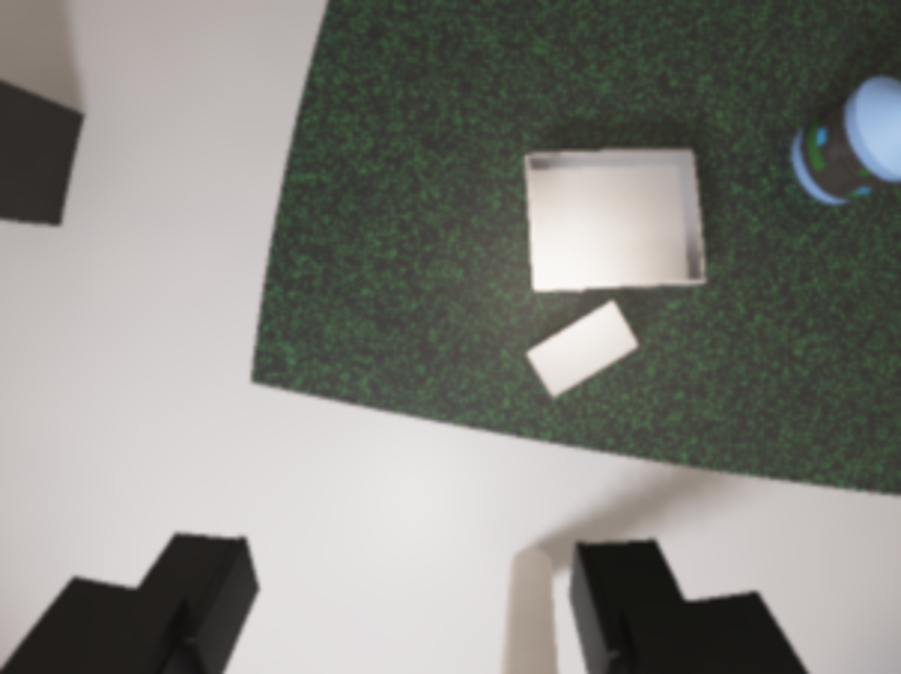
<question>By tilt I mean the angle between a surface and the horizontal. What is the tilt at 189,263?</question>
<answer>0°</answer>
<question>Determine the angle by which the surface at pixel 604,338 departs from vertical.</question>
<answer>90°</answer>
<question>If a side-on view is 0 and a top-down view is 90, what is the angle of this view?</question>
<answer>82°</answer>
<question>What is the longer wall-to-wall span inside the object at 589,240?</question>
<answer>4.4 inches</answer>
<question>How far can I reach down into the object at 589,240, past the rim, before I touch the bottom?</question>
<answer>1.4 inches</answer>
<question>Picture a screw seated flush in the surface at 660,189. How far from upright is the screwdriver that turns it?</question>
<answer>0°</answer>
